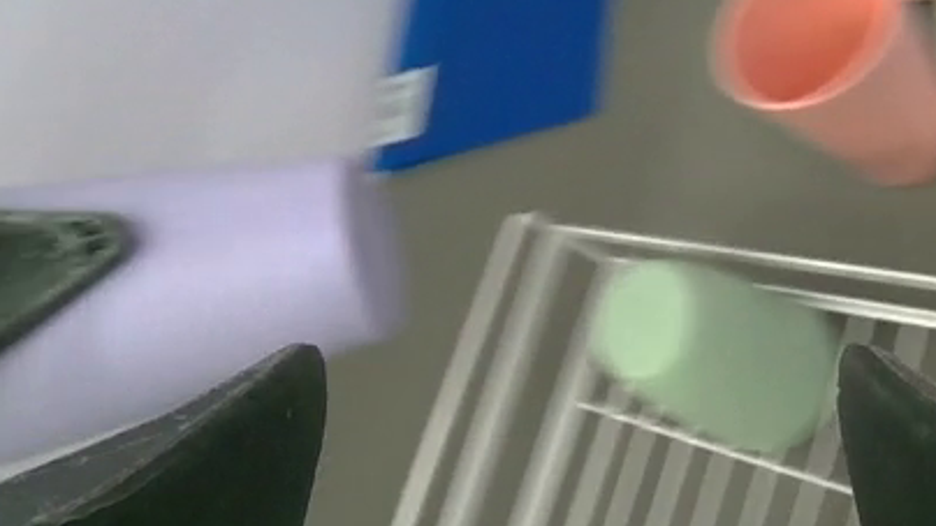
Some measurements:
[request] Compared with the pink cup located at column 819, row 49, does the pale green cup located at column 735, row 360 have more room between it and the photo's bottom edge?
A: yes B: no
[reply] B
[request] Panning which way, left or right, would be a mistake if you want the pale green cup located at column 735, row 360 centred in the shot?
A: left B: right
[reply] A
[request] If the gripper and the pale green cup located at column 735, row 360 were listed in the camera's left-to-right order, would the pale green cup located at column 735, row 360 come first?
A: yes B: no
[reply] B
